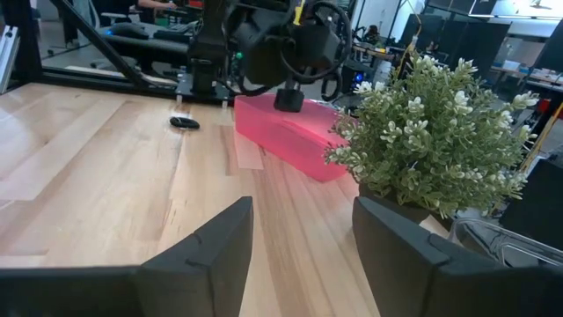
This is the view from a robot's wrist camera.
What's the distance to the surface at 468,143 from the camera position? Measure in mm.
Close to 239 mm.
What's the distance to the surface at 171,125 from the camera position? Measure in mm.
Close to 553 mm.
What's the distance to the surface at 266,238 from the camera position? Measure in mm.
Close to 328 mm.
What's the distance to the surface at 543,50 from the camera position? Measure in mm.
Close to 2391 mm.
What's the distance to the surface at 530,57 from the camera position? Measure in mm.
Close to 3831 mm.
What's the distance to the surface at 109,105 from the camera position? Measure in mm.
Close to 582 mm.
